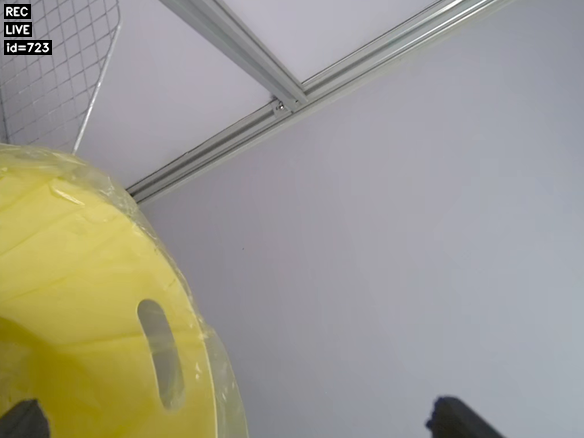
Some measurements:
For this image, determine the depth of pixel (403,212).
about 594 millimetres

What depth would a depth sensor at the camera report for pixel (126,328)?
about 320 millimetres

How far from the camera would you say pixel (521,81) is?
about 544 millimetres

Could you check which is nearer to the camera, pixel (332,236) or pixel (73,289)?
pixel (73,289)

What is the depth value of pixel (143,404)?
about 305 millimetres

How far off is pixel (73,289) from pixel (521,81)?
about 574 millimetres

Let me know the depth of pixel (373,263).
about 607 millimetres

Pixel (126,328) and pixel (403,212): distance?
about 417 millimetres

